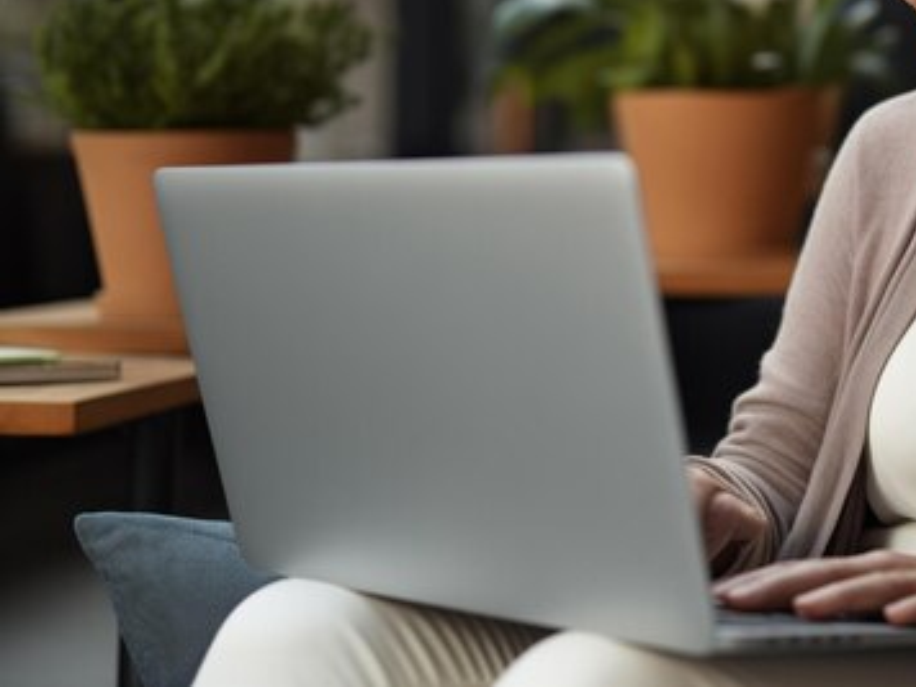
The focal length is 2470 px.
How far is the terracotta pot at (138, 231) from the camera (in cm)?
279.9
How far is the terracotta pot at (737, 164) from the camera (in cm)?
363.5
